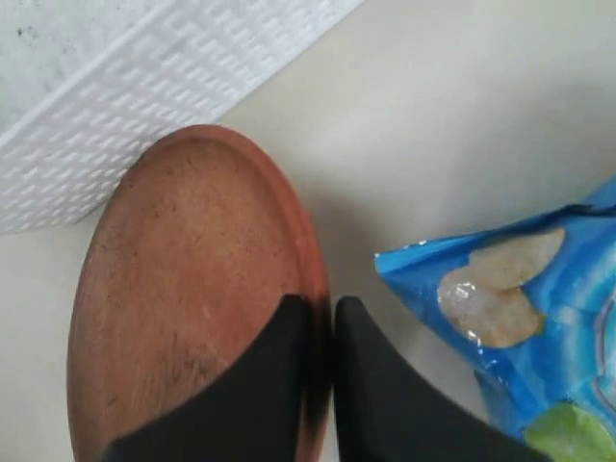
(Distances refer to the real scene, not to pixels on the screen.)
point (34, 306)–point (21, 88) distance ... 10.4 cm
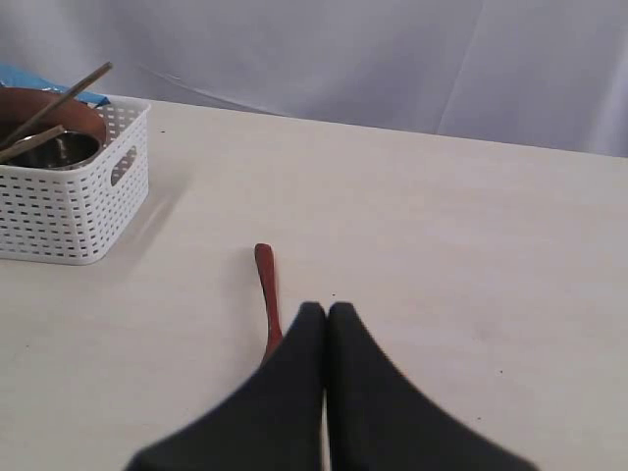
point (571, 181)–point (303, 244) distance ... 36.2 cm
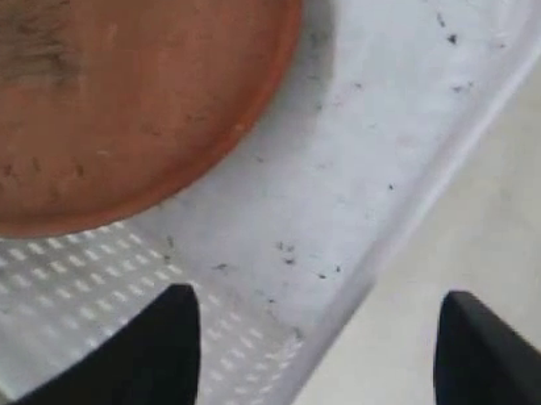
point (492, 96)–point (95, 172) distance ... 12.3 cm
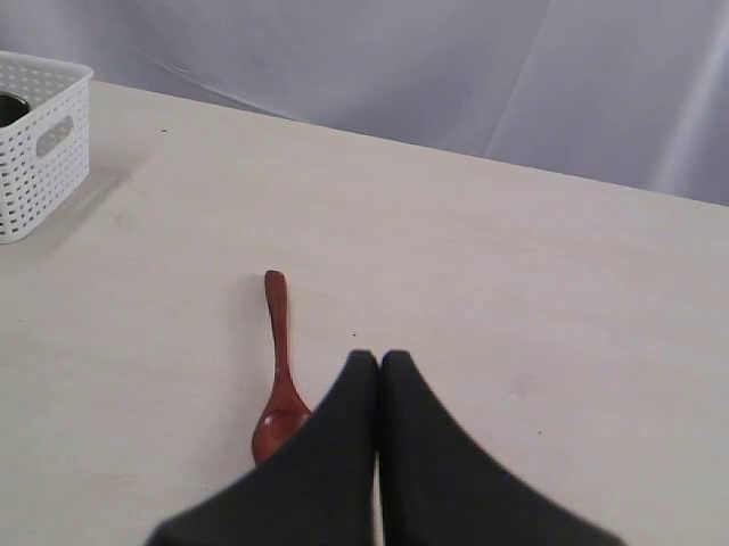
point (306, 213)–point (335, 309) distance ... 13.1 cm
